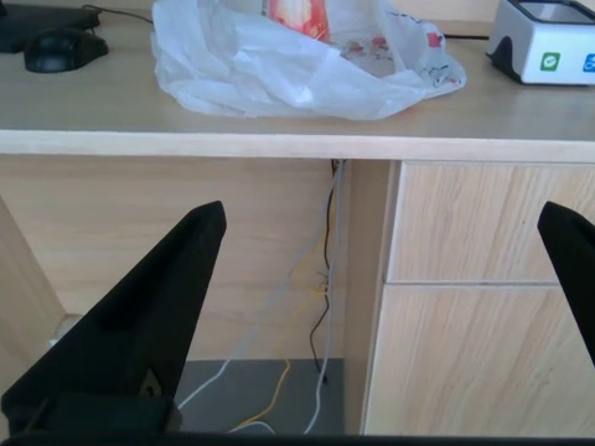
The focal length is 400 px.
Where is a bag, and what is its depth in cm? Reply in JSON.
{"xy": [241, 67], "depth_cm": 24.0}
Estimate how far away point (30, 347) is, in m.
0.97
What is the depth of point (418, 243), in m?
0.37
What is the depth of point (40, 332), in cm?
99.3
